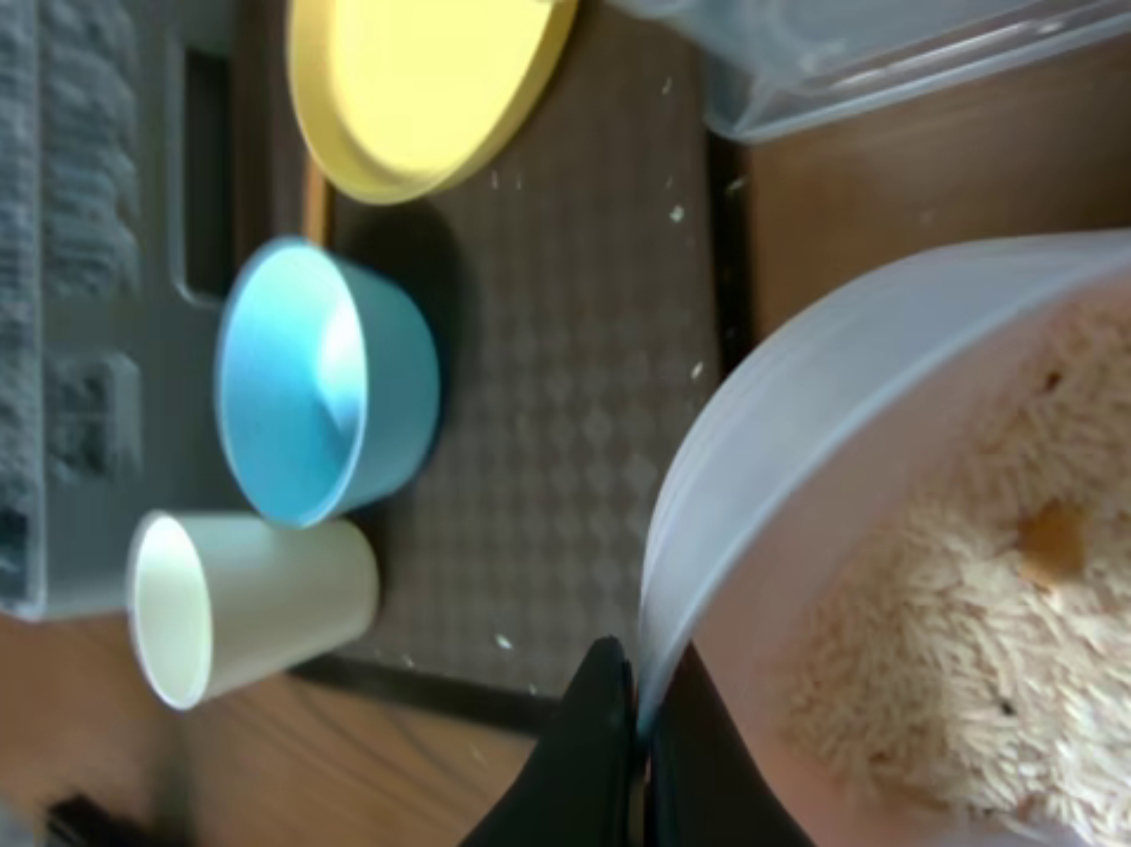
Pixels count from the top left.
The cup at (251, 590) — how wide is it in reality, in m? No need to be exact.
About 0.07m across.

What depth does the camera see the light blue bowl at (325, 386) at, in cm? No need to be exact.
It's about 38cm away.

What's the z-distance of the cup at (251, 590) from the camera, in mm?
306mm from the camera.

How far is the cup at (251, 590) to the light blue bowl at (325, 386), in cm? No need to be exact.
It's about 11cm.

